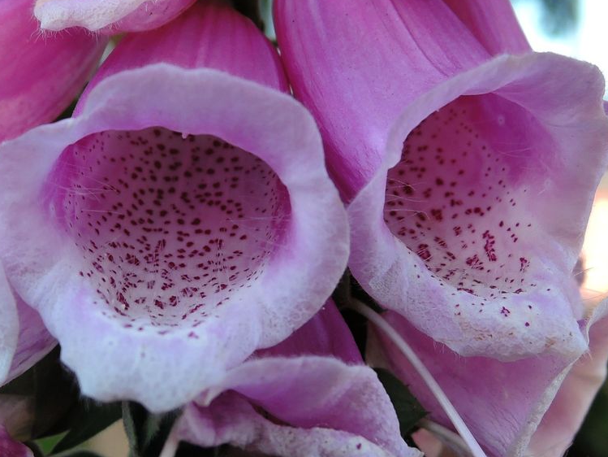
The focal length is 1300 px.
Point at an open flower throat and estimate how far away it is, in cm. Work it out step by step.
Pixel: (169, 220)
Endpoints: (60, 200), (276, 243)
Apparent span = √((276 - 60)² + (243 - 200)²) = 220 px
True span ≈ 1.9 cm
Depth = focal length × true span / apparent span = 1300 × 1.9 / 220 = 11.2 cm
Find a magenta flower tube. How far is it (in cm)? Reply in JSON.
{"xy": [446, 150], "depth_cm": 11.6}
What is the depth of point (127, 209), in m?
0.11
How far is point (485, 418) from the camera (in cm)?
11.0
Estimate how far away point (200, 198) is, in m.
0.11
